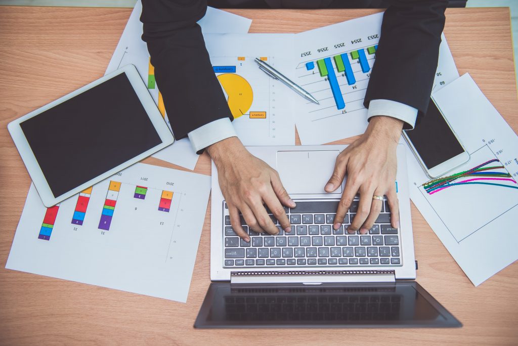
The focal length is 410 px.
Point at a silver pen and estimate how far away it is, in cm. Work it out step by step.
Location: (284, 80)
Endpoints: (255, 60), (319, 104)
Size in the image = √((319 - 255)² + (104 - 60)²) = 78 px
Real size ≈ 12.7 cm
Distance = focal length × real size / size in the image = 410 × 12.7 / 78 = 66.8 cm
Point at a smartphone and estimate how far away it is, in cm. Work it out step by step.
Location: (436, 144)
Endpoints: (430, 99), (448, 171)
Size in the image = √((448 - 430)² + (171 - 99)²) = 74 px
Real size ≈ 11.6 cm
Distance = focal length × real size / size in the image = 410 × 11.6 / 74 = 64.3 cm
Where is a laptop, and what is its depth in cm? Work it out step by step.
Location: (316, 258)
Endpoints: (211, 246), (461, 325)
Size in the image = √((461 - 211)² + (325 - 246)²) = 262 px
Real size ≈ 38.4 cm
Distance = focal length × real size / size in the image = 410 × 38.4 / 262 = 60.1 cm
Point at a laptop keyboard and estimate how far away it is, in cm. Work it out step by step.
Location: (314, 239)
Endpoints: (224, 242), (398, 238)
Size in the image = √((398 - 224)² + (242 - 238)²) = 174 px
Real size ≈ 25.7 cm
Distance = focal length × real size / size in the image = 410 × 25.7 / 174 = 60.6 cm
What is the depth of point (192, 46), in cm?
64.9
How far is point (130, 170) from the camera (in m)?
0.649
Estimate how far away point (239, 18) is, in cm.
69.6
